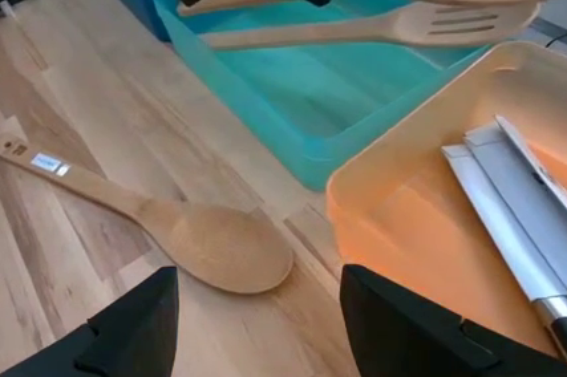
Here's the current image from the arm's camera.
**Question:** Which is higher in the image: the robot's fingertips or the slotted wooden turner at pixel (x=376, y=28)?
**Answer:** the slotted wooden turner at pixel (x=376, y=28)

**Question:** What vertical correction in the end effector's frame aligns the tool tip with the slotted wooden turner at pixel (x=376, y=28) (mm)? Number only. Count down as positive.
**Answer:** -70

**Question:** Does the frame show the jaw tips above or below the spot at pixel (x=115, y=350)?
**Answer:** above

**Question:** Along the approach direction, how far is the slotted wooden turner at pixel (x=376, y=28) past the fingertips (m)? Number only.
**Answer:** 0.250

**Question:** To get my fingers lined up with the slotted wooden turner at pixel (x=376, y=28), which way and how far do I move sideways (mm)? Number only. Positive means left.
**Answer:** -100

